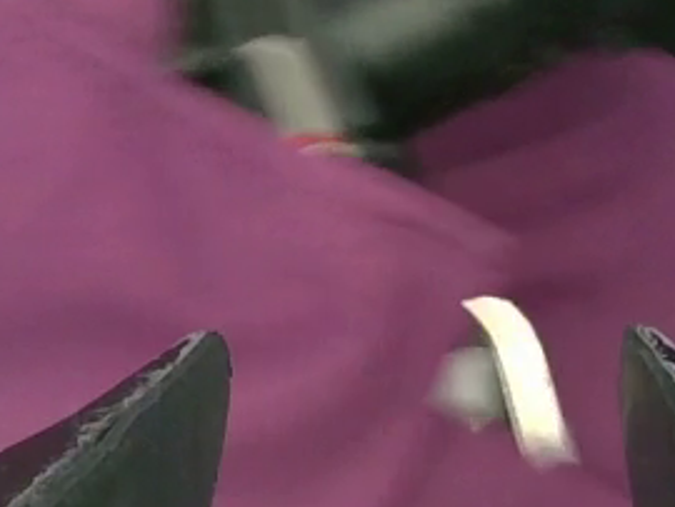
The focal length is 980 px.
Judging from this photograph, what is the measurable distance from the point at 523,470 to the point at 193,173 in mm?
123

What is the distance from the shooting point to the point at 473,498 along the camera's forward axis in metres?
0.258

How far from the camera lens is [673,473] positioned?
11.1cm

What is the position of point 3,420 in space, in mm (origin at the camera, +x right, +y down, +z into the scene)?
(-96, 48, 303)

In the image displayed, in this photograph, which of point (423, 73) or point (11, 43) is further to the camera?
point (11, 43)

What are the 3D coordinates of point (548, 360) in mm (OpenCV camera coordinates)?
(65, 33, 297)

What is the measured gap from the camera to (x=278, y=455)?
253 millimetres

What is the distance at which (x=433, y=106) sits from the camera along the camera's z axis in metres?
0.264

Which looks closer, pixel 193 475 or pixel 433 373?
pixel 193 475

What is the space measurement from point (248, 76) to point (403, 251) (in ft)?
0.202

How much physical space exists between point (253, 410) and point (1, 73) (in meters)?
0.150

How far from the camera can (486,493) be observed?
0.849ft

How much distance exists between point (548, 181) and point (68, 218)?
0.150m

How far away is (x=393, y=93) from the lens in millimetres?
258

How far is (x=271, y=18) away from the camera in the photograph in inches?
10.04

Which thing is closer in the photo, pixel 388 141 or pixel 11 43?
pixel 388 141

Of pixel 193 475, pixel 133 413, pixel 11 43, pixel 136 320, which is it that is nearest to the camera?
pixel 133 413

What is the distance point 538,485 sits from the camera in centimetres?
25.9

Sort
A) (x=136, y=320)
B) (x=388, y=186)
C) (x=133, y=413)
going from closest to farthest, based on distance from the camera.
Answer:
1. (x=133, y=413)
2. (x=388, y=186)
3. (x=136, y=320)

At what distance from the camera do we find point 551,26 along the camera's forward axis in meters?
0.248

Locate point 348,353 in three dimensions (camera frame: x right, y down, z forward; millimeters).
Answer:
(3, 25, 255)

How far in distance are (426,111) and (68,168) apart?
0.121m

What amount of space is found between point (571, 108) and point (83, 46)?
0.528ft
